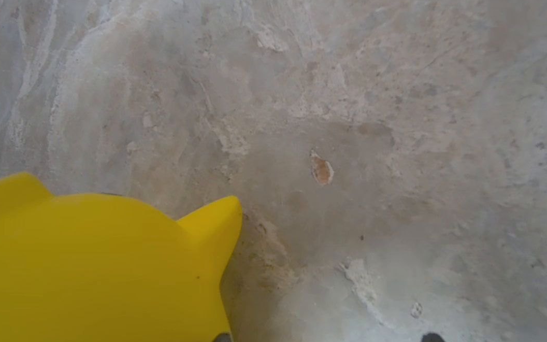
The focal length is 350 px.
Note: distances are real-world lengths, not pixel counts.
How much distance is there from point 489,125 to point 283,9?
88 millimetres

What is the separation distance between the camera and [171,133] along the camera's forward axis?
0.174 meters

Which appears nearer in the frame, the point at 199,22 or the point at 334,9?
the point at 334,9

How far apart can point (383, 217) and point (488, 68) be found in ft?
0.187

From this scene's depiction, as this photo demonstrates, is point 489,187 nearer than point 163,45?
Yes

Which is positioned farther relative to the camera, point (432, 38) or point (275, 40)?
point (275, 40)

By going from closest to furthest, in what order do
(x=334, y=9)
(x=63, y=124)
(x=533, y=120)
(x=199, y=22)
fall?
1. (x=533, y=120)
2. (x=334, y=9)
3. (x=199, y=22)
4. (x=63, y=124)

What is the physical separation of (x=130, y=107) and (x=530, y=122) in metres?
0.177

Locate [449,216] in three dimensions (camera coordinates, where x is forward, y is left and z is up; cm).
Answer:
(10.6, -5.7, -1.4)

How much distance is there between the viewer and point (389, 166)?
11.7cm

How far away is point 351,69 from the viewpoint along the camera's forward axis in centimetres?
12.3

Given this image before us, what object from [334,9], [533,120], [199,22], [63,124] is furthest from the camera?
[63,124]

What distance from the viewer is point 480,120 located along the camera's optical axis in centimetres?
10.0

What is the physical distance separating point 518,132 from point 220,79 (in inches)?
4.62

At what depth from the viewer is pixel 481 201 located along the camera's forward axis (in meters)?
0.101

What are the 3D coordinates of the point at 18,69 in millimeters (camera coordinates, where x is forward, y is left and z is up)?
(248, 160, 62)

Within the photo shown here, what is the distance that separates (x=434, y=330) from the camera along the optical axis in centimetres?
11.0

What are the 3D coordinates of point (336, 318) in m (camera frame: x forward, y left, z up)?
(0.129, -0.024, -0.050)

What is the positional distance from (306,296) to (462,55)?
0.320 ft

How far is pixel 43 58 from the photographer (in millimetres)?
232

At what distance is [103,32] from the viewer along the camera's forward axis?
20.0 cm

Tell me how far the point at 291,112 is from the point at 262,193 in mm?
33

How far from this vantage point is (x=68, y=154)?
221 millimetres
